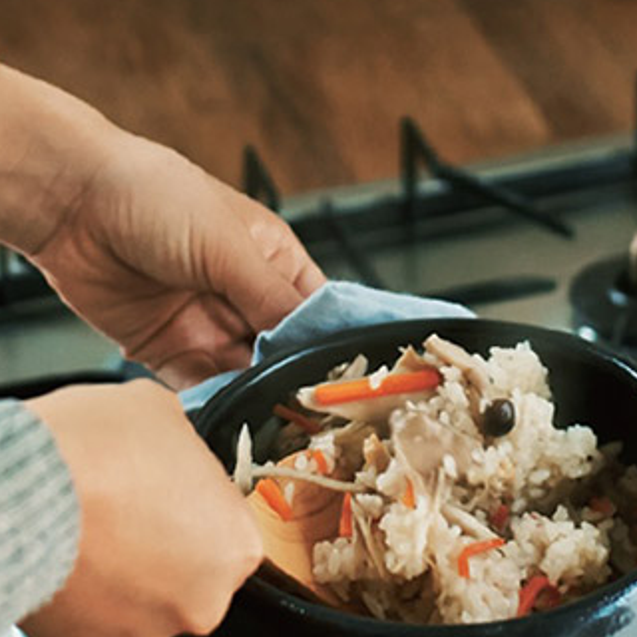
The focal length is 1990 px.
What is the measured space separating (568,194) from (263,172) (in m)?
0.21

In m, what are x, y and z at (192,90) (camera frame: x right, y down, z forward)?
(-0.10, -0.17, 1.52)

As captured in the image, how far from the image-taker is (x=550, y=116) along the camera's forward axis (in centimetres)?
147

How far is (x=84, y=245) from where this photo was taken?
1.00 m

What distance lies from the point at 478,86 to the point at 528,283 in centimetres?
33

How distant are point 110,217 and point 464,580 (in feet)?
1.08

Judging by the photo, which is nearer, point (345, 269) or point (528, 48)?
point (345, 269)

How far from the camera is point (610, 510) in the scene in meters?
0.80

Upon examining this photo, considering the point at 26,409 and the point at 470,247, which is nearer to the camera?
the point at 26,409

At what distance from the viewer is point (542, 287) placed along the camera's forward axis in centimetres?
122

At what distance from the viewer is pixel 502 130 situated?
4.78ft

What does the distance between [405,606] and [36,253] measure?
0.35 m

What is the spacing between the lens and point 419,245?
128cm

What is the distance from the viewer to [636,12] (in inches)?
62.1

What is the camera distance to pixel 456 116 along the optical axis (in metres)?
1.47

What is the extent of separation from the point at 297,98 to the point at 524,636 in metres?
0.88

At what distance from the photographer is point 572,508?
0.81 meters

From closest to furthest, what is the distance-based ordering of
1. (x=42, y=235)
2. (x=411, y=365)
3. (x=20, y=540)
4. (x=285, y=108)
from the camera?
(x=20, y=540) < (x=411, y=365) < (x=42, y=235) < (x=285, y=108)

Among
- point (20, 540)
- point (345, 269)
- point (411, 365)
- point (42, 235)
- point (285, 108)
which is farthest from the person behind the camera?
point (285, 108)

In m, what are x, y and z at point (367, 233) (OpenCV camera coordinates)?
(0.03, -0.05, 1.29)

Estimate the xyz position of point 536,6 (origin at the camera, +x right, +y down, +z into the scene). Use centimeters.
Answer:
(17, -25, 159)

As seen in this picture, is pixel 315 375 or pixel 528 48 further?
pixel 528 48

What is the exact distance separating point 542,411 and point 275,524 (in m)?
0.11
